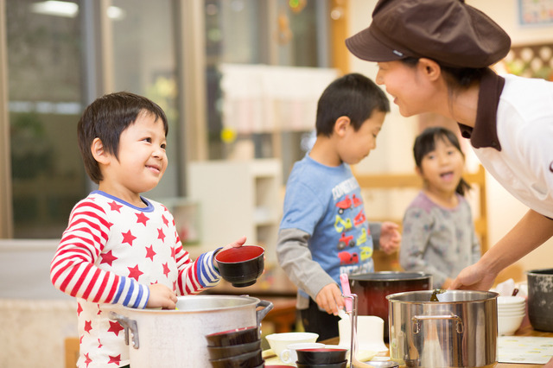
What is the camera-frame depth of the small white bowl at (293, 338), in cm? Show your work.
Opposite edges: (272, 351), (317, 334)
True size parallel to the image plane: about 9.2 cm
Size in the image = sqrt((317 - 272)^2 + (351 - 334)^2) = 48 px
Focal length: about 1290 px
Distance = focal length * true size / size in the image = 1290 * 9.2 / 48 = 247.2 cm
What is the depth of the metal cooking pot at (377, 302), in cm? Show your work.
Opposite edges: (350, 288), (431, 288)
True size parallel to the image plane: about 17.0 cm
Size in the image = 431 - 350 = 81 px
Distance = focal length * true size / size in the image = 1290 * 17.0 / 81 = 270.7 cm
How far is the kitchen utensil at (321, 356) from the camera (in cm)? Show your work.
Opposite edges: (296, 356), (346, 356)
True size parallel to the image plane: about 8.7 cm
Size in the image = 346 - 296 = 50 px
Distance = focal length * true size / size in the image = 1290 * 8.7 / 50 = 224.5 cm
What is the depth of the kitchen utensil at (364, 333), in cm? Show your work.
Opposite edges: (339, 334), (383, 334)
True size parallel to the image plane: about 9.0 cm
Size in the image = 383 - 339 = 44 px
Distance = focal length * true size / size in the image = 1290 * 9.0 / 44 = 263.9 cm
